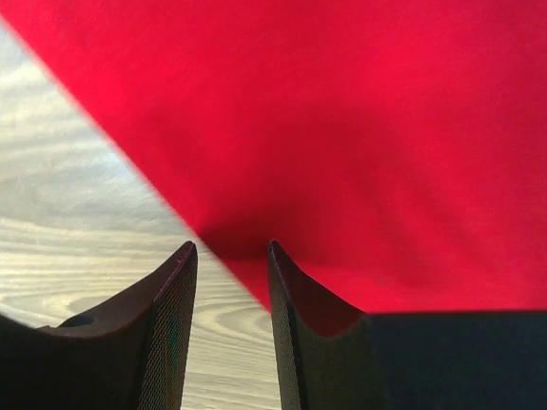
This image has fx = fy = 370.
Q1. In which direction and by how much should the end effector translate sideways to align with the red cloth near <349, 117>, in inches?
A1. right 1.6

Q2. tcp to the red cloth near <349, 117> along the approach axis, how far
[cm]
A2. 2.1

